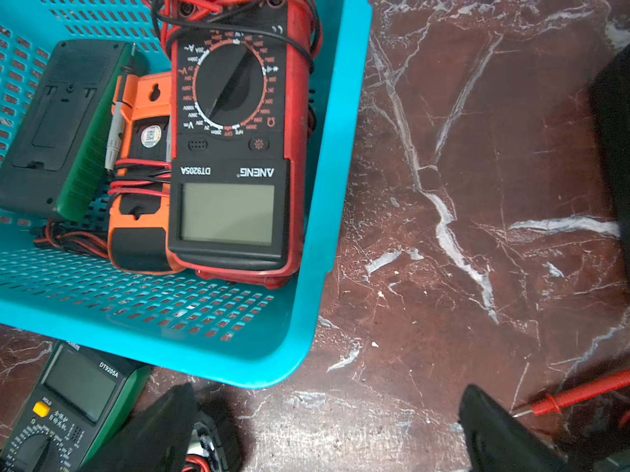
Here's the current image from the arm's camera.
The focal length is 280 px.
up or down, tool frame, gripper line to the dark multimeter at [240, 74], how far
9.8 cm up

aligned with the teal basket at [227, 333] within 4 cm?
No

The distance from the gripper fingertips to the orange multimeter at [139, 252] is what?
20.3 cm

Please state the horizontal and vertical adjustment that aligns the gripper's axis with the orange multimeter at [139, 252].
15.1 cm left / 2.0 cm down

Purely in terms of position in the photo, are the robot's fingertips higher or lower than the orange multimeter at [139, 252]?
Lower

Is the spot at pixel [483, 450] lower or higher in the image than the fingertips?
Lower

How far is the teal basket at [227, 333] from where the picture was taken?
16.8 cm

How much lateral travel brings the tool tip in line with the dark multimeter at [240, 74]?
5.0 cm left

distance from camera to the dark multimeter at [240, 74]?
16.3 cm

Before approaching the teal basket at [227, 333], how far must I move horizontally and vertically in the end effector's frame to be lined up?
5.9 cm left / 3.4 cm down

